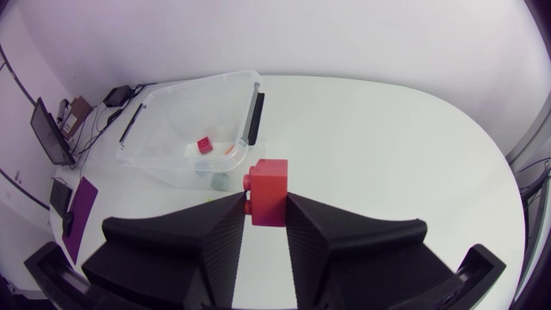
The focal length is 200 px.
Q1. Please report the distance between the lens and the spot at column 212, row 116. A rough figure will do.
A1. 43 centimetres

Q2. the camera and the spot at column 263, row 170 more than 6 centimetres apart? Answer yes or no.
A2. yes

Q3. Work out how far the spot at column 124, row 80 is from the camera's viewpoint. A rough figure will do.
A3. 87 centimetres

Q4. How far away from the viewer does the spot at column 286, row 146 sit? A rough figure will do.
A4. 44 centimetres

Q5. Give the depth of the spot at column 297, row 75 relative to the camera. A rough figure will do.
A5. 59 centimetres

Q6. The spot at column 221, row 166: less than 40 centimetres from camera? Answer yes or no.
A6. yes

